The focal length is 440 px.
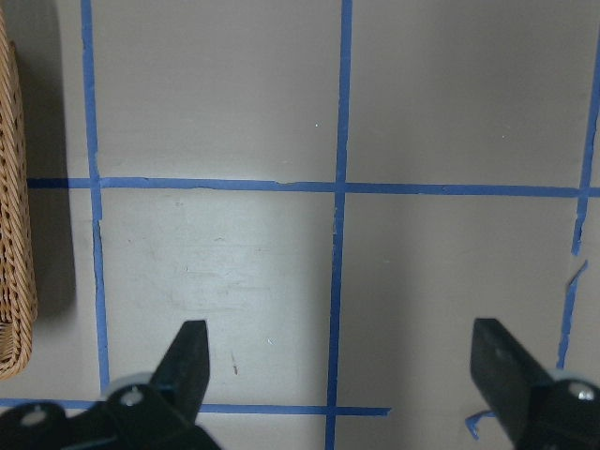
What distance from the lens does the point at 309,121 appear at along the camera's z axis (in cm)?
41.3

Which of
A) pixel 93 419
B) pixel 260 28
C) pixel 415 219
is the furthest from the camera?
pixel 415 219

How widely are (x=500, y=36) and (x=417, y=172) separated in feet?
0.469

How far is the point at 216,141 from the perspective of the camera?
0.416m

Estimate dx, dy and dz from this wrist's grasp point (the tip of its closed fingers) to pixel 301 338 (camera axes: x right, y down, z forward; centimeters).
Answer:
(-1.8, 8.0, 29.0)

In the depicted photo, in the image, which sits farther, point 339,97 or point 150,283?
point 150,283

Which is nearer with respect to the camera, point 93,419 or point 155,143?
point 93,419

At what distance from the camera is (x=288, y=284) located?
1.442 feet

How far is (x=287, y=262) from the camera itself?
0.436 metres

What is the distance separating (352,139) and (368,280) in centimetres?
14.0

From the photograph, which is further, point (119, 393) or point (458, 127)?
point (458, 127)

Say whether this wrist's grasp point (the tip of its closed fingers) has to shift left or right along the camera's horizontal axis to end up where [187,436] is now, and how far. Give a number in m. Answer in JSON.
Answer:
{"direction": "left", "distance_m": 0.033}

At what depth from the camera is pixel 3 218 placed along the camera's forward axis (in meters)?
0.363

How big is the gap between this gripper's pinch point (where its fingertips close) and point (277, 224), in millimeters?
276

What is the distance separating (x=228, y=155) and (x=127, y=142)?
96 millimetres

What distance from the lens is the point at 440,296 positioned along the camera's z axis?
44.2 centimetres

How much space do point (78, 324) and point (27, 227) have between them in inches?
4.41

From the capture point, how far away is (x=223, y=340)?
1.473 ft

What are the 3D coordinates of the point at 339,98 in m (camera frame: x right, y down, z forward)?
(0.030, -0.116, 0.410)

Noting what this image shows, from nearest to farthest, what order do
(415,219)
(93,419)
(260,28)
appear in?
1. (93,419)
2. (260,28)
3. (415,219)

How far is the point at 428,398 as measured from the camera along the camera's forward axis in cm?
46.0

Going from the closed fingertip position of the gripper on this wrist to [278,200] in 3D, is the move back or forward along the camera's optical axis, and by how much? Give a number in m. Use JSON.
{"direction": "forward", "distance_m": 0.266}

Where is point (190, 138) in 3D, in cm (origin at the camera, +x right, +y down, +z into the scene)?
(-11.1, -8.1, 41.5)

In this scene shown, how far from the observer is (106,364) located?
1.484ft

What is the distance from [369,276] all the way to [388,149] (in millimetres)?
126

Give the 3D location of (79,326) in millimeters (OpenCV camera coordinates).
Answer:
(-232, 105, 445)

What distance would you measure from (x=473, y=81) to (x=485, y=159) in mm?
74
